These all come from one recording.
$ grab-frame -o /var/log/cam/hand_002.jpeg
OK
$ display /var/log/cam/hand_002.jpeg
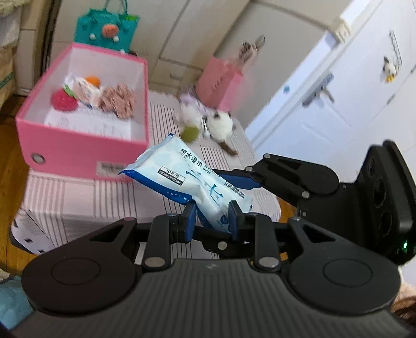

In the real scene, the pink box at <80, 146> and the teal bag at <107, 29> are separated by seventy-five centimetres, point to point.
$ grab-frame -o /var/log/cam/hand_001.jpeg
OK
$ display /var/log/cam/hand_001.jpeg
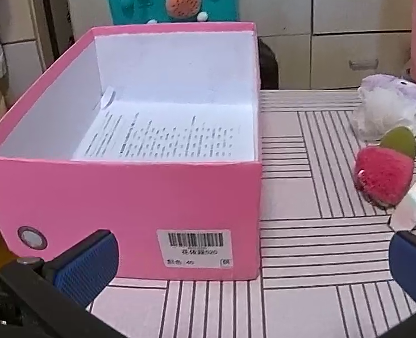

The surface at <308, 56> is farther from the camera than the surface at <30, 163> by ninety-seven centimetres.
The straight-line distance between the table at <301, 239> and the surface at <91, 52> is thirty-three centimetres.
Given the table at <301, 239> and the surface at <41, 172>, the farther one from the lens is the table at <301, 239>.
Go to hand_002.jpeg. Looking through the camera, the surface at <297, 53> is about sixty-eight centimetres away.
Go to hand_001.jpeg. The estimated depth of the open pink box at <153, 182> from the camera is twenty-six centimetres.
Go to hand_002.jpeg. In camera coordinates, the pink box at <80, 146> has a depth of twenty-two centimetres.
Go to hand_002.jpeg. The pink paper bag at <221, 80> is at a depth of one hundred centimetres.
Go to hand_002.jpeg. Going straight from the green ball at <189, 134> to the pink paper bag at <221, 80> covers sixty-six centimetres.
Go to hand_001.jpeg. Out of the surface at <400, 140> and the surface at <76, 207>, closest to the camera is the surface at <76, 207>.
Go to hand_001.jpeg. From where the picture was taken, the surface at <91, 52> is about forty-nine centimetres away.
